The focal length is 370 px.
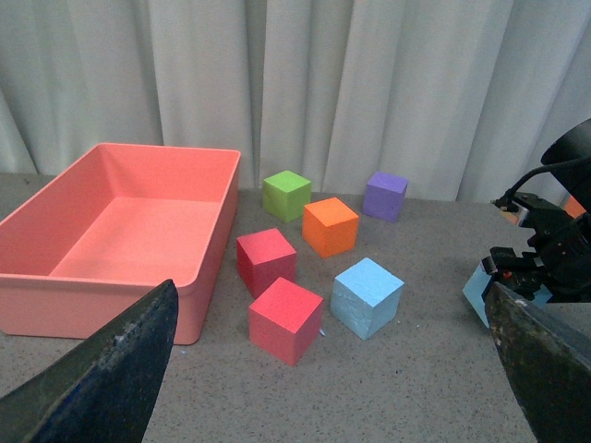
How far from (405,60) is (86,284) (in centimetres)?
56.2

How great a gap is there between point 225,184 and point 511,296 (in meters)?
0.597

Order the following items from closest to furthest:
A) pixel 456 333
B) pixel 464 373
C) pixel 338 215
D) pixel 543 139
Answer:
pixel 464 373, pixel 456 333, pixel 338 215, pixel 543 139

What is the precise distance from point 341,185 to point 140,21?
0.442m

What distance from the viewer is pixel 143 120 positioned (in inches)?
26.34

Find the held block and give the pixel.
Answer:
[479,293]

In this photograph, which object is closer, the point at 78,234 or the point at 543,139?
the point at 78,234

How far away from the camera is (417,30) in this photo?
573 mm

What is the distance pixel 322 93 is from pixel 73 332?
510 millimetres

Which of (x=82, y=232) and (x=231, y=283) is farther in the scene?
(x=82, y=232)

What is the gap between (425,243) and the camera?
1.989ft

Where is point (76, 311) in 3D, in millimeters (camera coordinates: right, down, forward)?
(-225, 87, 376)

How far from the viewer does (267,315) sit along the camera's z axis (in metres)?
0.381

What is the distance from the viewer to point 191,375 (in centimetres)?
38.3

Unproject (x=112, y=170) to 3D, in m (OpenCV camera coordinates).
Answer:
(-0.318, -0.099, 0.637)

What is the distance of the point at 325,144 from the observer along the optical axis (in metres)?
0.687

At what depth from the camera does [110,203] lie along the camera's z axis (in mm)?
647

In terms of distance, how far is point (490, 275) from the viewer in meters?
0.401
